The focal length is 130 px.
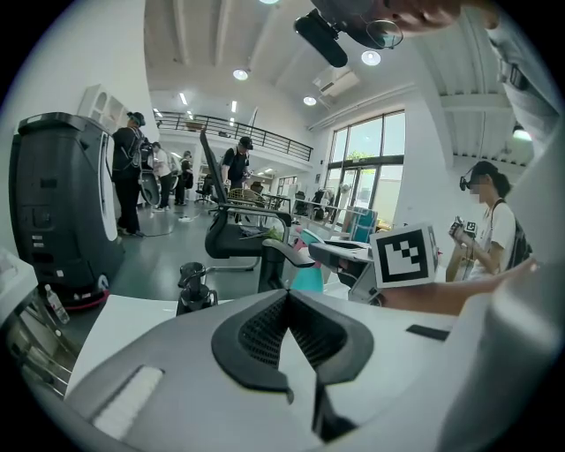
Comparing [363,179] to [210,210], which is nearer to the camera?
[210,210]

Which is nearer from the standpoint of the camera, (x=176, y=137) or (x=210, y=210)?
(x=210, y=210)

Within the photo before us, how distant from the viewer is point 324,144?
538.3 cm

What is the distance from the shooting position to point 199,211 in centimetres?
316.3

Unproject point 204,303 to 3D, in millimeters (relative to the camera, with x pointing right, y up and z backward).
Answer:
(-122, -119, -169)

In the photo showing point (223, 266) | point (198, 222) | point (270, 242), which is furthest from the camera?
point (198, 222)

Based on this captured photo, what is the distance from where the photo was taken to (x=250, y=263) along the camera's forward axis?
1342 millimetres

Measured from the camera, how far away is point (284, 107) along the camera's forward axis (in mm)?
4967

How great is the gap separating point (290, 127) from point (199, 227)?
599.4 centimetres

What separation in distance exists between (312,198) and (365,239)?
3567 millimetres

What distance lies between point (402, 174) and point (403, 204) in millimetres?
828

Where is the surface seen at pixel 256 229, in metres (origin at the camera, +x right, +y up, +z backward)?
(-0.203, -0.029, -0.966)

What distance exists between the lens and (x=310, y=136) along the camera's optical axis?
5.903m

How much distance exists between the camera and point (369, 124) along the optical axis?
3.720 meters

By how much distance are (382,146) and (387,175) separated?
3.353 ft

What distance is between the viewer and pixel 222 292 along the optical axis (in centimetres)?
88.8

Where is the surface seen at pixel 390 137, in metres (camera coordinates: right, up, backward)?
(3.390, 2.805, -3.111)

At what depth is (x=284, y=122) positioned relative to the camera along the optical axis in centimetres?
532.7

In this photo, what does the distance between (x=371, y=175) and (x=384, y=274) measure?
5.050 meters

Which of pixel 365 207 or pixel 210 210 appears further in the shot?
pixel 365 207

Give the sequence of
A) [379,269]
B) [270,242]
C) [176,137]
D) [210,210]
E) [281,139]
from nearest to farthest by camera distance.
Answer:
1. [379,269]
2. [270,242]
3. [210,210]
4. [176,137]
5. [281,139]

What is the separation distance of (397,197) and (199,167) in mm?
6781

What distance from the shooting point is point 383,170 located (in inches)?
138.57
